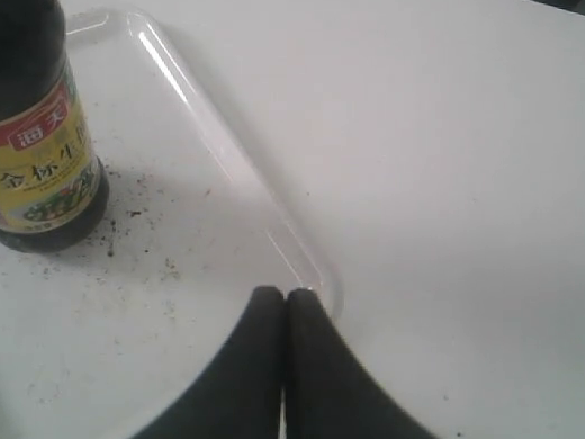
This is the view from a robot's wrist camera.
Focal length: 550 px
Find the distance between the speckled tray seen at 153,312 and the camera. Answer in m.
0.303
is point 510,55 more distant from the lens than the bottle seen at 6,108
yes
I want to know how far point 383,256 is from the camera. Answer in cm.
34.3
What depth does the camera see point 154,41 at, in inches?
14.5
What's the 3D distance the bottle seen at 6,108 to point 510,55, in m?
0.375
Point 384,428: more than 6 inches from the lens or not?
no
